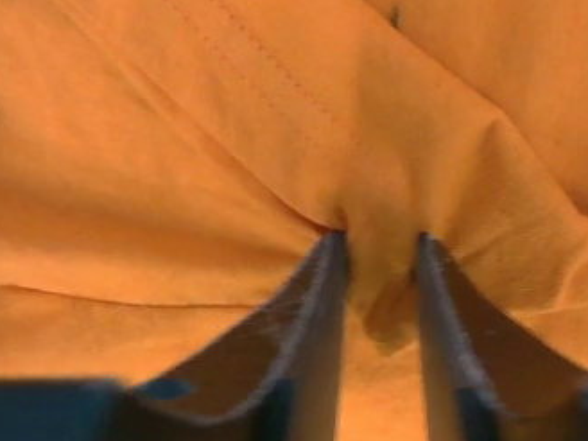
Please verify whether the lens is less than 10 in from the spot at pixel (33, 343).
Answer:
yes
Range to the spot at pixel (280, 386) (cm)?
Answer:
8.2 cm
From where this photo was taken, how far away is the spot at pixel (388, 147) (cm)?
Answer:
13.9 cm
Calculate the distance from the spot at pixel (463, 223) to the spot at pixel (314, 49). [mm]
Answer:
47 mm
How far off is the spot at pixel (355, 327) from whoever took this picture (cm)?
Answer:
15.8 cm
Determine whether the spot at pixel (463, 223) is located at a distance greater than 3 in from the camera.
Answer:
yes
